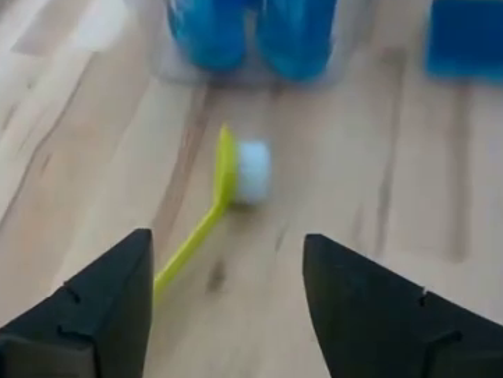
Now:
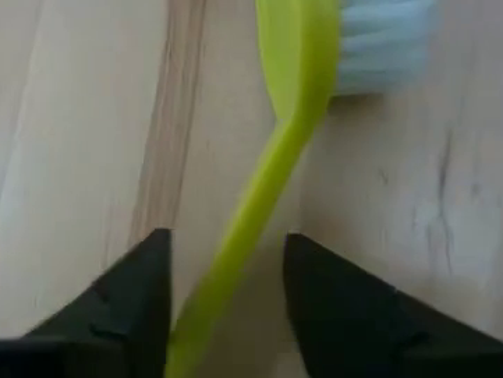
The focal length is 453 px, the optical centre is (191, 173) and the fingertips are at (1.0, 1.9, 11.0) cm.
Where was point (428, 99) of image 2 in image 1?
[275, 216]
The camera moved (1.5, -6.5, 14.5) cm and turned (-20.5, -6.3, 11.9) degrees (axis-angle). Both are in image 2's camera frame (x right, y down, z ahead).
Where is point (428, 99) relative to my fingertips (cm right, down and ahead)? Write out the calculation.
Same point in image 1: (275, 216)
Lens distortion: small
Without the rotation = (275, 216) rotated by (20.5, 6.3, -11.9) degrees = (322, 25)
Shift in x = 322 - 428 = -106 px
Pixels from centre = 322 - 191 = 131 px
Depth = (focal length * move right - pixels from centre * move ahead) / shift = (453 * 1.5 - 131 * 14.5) / (-106) = (679.5 - 1899.5) / (-106) = -1220 / (-106) = 11.5 cm
Right of the camera = (x - centre x) * depth / focal length = (428 - 191) * 11.5 / 453 = 6.0 cm
Down from the camera = (y - centre y) * depth / focal length = (99 - 173) * 11.5 / 453 = -1.9 cm
From the fingertips = (right, down, depth) - fingertips = (6.0, -1.9, 11.5) - (1.0, 1.9, 11.0) = (5.0, -3.8, 0.5) cm
If I closed now, would that point be between the fingertips? no
